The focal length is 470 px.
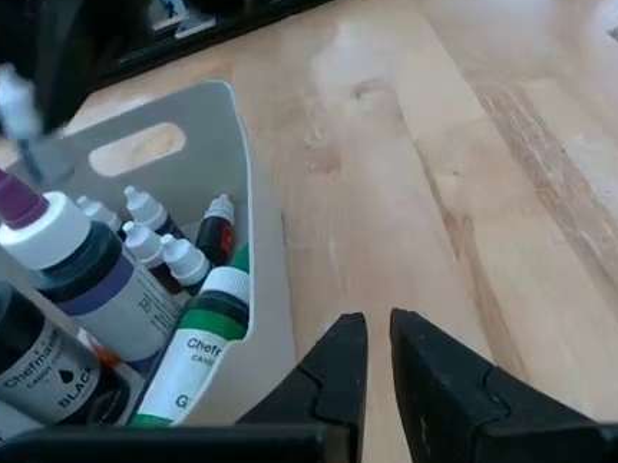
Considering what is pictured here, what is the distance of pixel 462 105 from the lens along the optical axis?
0.295m

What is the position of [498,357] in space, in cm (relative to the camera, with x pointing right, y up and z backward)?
(7.3, -4.8, -17.3)

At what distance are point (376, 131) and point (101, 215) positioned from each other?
17.7 cm

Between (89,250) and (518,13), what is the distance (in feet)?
1.148

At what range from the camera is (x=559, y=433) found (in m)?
0.040

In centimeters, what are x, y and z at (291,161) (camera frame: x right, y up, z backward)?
(-1.1, 4.8, -31.9)

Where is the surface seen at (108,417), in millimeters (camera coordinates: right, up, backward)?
(-88, -82, -205)

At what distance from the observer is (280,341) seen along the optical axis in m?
0.180

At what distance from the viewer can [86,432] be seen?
0.037 meters

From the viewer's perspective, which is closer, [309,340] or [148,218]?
[309,340]

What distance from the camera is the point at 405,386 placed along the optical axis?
0.091m

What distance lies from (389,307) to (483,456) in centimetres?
15.2

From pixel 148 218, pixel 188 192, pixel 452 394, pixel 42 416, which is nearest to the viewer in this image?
pixel 452 394

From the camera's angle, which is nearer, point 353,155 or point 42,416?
point 42,416

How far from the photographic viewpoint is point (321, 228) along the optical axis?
260 mm

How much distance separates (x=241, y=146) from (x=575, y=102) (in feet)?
0.628

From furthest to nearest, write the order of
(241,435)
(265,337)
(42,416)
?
(42,416) → (265,337) → (241,435)

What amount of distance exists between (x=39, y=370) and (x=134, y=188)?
0.353 ft

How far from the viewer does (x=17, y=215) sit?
0.525 ft

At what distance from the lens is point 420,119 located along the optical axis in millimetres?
300

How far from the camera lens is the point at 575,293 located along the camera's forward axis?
18.0 cm

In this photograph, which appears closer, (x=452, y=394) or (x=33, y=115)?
(x=452, y=394)

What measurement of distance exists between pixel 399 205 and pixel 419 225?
0.020 meters
